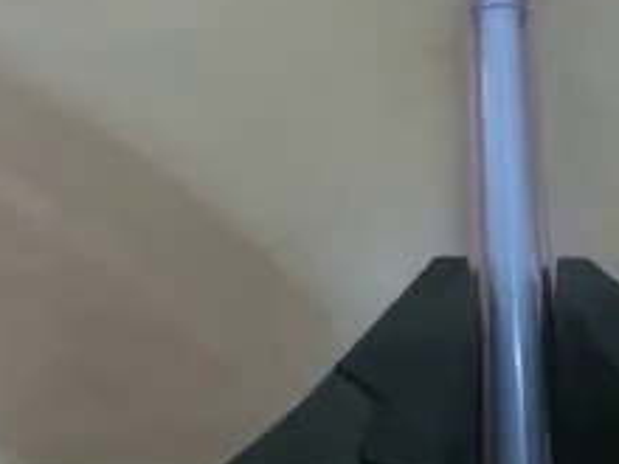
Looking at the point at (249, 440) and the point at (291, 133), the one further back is the point at (291, 133).
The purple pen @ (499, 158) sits five inches from the camera.
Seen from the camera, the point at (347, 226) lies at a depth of five inches.
